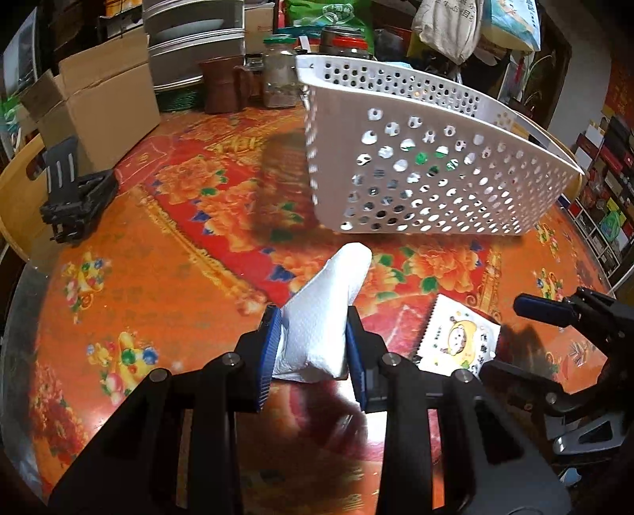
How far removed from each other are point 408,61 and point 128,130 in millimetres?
1176

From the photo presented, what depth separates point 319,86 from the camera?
0.098 metres

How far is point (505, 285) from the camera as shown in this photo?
0.181 meters

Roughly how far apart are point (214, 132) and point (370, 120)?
1.007 feet

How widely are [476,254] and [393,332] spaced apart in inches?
5.12

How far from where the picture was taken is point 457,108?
26.9cm

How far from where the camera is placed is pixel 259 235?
202 mm

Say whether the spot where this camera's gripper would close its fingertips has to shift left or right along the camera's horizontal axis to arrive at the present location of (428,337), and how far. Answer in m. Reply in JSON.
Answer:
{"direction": "right", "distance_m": 0.079}

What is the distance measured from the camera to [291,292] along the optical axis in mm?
171

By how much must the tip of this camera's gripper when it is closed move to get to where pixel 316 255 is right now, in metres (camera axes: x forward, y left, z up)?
(0.062, -0.005, 0.030)

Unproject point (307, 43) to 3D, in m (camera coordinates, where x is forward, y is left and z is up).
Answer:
(0.721, 0.013, 0.828)

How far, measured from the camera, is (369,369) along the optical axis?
0.076 meters

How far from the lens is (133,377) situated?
11.7cm

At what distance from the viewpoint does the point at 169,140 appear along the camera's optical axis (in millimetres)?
322

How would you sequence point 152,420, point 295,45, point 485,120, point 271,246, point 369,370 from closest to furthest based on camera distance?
point 152,420, point 369,370, point 271,246, point 485,120, point 295,45

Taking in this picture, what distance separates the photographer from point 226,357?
0.258 feet

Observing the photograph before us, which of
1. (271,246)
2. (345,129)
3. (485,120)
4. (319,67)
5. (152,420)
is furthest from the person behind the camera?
(485,120)

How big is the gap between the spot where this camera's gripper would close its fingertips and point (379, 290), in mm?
69

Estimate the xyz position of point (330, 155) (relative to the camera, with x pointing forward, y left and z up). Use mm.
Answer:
(138, -12, 56)

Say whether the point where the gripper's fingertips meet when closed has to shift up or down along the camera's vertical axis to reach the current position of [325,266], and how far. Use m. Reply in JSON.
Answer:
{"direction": "up", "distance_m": 0.026}

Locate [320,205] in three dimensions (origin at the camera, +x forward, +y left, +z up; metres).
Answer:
(0.181, -0.007, 0.033)

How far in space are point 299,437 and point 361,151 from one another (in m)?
0.169

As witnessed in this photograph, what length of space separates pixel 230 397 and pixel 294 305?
62mm

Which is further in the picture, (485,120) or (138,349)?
(485,120)

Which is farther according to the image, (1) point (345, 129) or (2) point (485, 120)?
(2) point (485, 120)

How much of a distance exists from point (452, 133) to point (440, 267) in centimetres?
12.0

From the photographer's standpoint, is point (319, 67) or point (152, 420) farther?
point (319, 67)
